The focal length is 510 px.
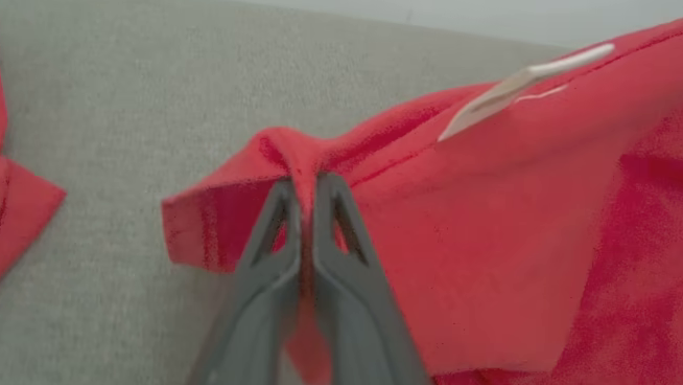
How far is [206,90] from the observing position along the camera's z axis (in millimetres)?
265

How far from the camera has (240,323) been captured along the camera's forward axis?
0.230 feet

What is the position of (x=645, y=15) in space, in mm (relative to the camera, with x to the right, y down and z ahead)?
(370, -215, 621)

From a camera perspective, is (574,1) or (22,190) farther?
(574,1)

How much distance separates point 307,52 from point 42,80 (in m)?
0.155

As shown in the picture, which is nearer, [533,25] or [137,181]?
[137,181]

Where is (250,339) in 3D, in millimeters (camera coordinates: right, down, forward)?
(-12, 19, 68)

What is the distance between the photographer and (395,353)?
0.067 meters

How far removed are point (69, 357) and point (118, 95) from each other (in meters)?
0.133

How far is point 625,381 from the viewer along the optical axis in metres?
0.210

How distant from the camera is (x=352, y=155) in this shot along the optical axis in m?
0.121

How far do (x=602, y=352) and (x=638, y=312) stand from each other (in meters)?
0.033

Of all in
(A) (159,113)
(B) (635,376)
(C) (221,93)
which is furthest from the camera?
(C) (221,93)

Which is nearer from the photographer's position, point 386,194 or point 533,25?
point 386,194

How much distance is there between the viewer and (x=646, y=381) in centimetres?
21.2

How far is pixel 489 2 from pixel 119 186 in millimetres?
499

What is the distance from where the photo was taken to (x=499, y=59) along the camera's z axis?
0.384 m

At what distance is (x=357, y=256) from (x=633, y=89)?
12.5 centimetres

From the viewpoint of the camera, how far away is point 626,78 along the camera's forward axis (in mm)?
161

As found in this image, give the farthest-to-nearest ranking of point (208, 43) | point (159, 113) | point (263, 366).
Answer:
point (208, 43) > point (159, 113) > point (263, 366)

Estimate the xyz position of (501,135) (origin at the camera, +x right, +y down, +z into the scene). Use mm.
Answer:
(44, -16, 143)

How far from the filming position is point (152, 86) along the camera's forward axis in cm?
25.8

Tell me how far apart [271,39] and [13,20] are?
15.5cm
